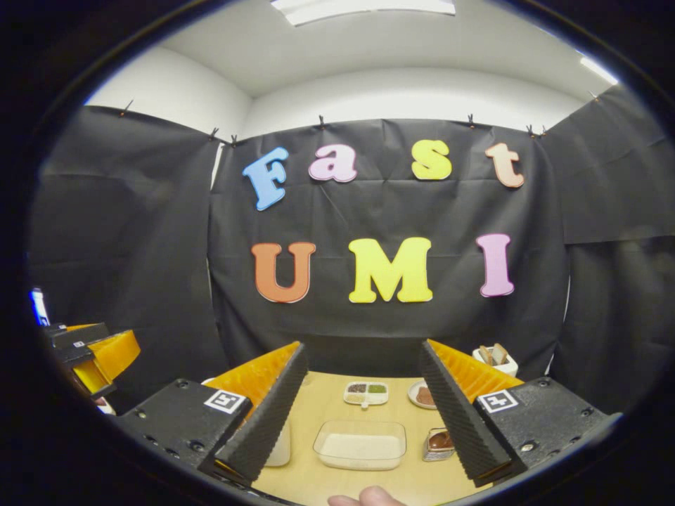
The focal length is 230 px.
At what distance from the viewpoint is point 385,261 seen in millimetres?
941

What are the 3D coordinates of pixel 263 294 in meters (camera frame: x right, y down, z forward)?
(-0.355, 0.217, 1.010)

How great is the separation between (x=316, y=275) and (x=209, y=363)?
2.647 feet

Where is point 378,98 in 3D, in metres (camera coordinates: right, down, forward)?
(0.258, -1.297, 1.263)

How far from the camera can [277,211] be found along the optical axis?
1.05m

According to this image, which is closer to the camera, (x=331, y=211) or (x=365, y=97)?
(x=331, y=211)

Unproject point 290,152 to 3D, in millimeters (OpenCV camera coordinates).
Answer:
(-263, -606, 1079)

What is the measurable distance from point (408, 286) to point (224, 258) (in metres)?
0.91

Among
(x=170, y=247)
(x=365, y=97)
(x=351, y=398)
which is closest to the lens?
(x=351, y=398)

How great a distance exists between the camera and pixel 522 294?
29.53 inches

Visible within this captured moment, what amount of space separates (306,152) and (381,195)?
0.49 metres

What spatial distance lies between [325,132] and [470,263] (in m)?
1.05

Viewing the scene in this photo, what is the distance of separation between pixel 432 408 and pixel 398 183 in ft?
3.45

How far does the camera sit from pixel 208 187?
0.98 m

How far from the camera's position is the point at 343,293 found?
37.56 inches

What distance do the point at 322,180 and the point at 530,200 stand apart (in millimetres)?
1054

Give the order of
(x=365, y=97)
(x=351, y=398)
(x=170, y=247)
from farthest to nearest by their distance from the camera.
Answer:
(x=365, y=97)
(x=170, y=247)
(x=351, y=398)

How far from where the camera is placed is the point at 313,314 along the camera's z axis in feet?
3.16

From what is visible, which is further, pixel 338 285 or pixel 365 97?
pixel 365 97

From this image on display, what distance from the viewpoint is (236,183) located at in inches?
43.66

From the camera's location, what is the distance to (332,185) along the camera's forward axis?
1.02m

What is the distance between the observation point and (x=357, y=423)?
0.50 metres

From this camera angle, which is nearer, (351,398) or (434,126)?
(351,398)
